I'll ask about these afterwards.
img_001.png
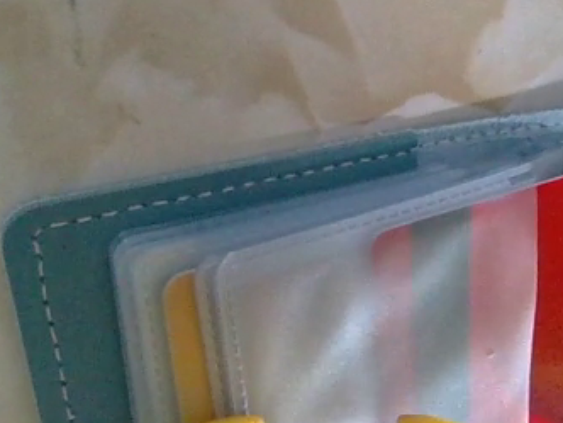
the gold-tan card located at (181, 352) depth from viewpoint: 3 inches.
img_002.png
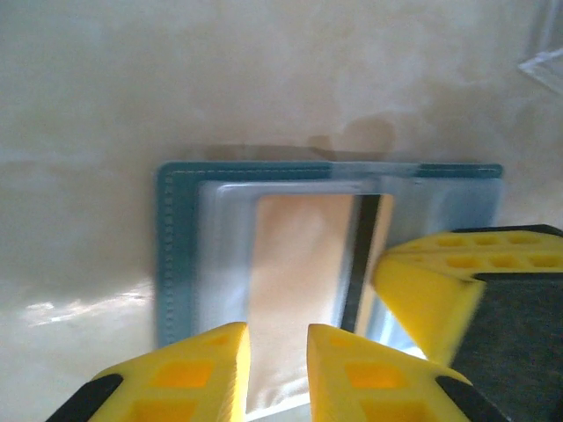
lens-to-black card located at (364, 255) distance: 5 inches.
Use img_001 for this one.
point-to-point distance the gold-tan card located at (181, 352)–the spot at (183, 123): 1 inch.
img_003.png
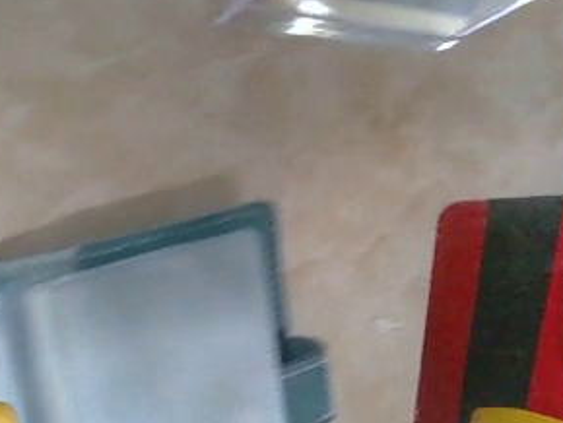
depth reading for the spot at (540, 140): 13 inches.
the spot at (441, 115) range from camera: 11 inches.
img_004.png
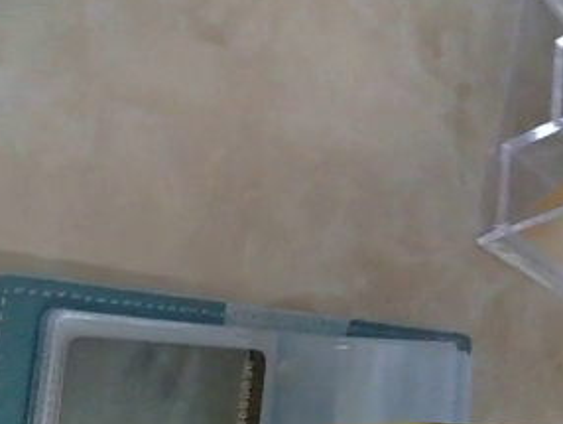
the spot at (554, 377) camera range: 12 inches.
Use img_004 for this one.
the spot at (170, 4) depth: 7 inches.
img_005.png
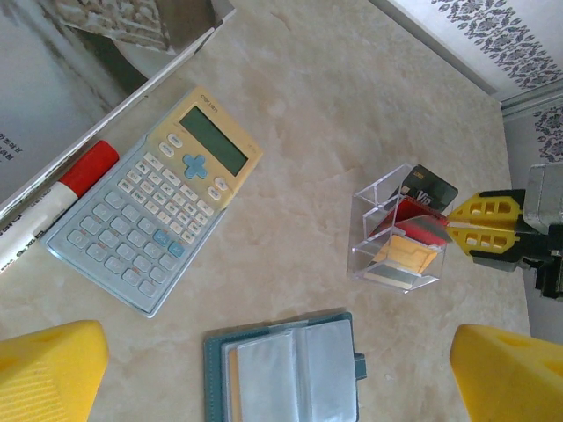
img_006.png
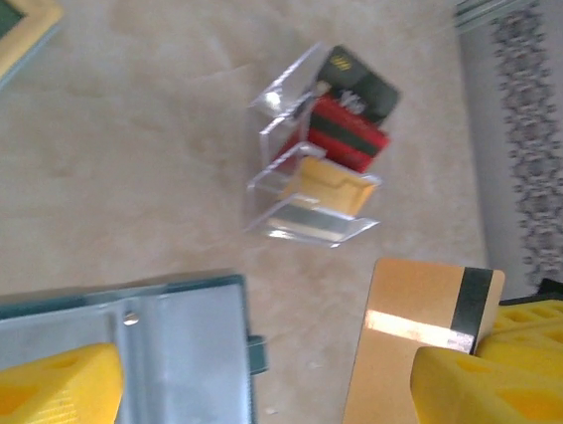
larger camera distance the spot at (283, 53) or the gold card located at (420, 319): The spot at (283, 53).
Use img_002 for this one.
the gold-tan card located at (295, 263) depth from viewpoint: 5 inches.
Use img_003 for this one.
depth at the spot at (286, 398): 8 inches.
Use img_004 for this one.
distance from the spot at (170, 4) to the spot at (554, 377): 8 inches.
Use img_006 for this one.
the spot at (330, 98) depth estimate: 11 inches.
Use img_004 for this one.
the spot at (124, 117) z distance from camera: 6 inches.
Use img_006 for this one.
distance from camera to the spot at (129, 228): 8 inches.
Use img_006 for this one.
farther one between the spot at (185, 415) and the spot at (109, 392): The spot at (185, 415).
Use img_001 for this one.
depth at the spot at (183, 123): 3 inches.
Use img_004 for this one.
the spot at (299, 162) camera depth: 8 inches.
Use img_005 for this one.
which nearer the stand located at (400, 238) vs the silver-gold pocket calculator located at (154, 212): The silver-gold pocket calculator.
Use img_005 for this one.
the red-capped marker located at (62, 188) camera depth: 8 inches.
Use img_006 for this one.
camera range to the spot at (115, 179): 8 inches.
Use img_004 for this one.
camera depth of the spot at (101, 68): 6 inches.
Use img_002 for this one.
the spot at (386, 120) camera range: 5 inches.
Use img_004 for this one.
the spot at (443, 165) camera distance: 10 inches.
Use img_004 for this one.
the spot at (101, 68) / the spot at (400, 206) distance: 4 inches.
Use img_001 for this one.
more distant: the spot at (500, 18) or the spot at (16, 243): The spot at (500, 18).
